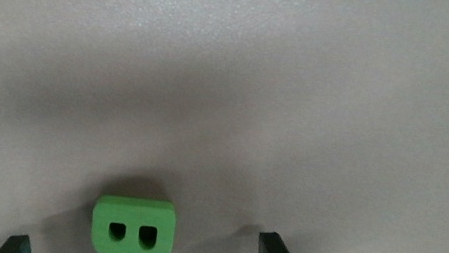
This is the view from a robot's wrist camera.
Along the camera's viewing axis, the small green letter seen at (x=132, y=227) is 14 cm out.
